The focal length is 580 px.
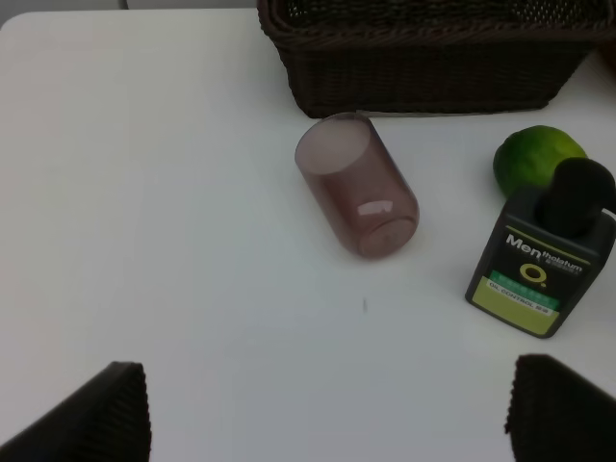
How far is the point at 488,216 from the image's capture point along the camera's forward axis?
470 millimetres

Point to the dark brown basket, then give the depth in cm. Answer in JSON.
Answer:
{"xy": [423, 67], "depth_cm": 48.0}

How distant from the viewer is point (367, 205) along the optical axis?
0.401m

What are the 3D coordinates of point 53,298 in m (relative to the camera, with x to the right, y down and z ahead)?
(-0.185, 0.045, 0.419)

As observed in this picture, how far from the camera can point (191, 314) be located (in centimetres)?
41.4

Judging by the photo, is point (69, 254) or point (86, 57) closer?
point (69, 254)

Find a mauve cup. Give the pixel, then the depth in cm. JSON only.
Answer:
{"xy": [357, 188], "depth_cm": 40.8}

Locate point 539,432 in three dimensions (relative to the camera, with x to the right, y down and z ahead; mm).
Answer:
(42, 36, 109)

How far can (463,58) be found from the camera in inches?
18.60

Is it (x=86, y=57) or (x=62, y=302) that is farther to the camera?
(x=86, y=57)

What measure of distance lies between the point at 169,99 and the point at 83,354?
0.255m

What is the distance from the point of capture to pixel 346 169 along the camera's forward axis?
417mm

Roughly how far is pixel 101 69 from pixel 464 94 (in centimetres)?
34.2

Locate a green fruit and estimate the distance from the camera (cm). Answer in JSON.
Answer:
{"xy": [536, 157], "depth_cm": 44.0}

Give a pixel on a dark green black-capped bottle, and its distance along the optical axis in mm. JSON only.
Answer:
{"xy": [544, 265], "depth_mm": 343}

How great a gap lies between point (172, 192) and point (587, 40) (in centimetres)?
34.8

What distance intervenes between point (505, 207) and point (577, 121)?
0.243m

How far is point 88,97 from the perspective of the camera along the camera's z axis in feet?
1.781

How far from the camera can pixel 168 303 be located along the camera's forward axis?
419 millimetres

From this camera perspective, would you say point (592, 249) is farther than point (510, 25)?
No

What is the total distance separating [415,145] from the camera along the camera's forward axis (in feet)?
1.691
